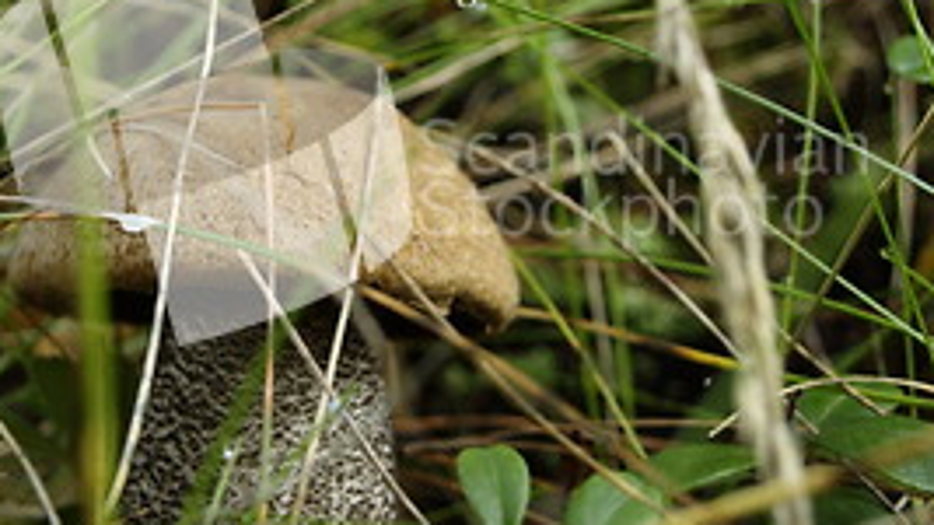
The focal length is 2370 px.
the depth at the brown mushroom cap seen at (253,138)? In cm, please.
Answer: 40.5 cm
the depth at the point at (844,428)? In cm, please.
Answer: 36.9 cm
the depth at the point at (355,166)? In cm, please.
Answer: 41.0 cm
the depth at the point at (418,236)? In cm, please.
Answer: 41.3 cm
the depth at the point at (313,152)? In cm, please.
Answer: 40.8 cm
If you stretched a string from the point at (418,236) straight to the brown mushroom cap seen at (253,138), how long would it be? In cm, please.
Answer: 3.4 cm
